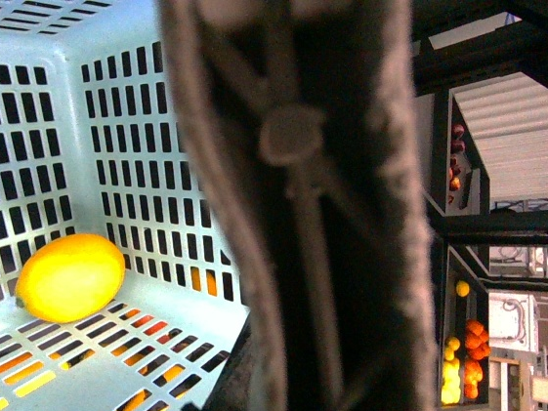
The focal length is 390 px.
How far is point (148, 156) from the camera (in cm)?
28.7
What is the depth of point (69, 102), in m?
0.308
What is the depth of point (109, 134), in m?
0.302
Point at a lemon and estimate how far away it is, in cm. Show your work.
Pixel: (70, 276)
Endpoints: (34, 315), (108, 241)
Size in the image = sqrt((108 - 34)**2 + (315 - 241)**2) = 105 px
True size ~ 7.9 cm
Depth = focal length * true size / size in the image = 390 * 7.9 / 105 = 29.3 cm
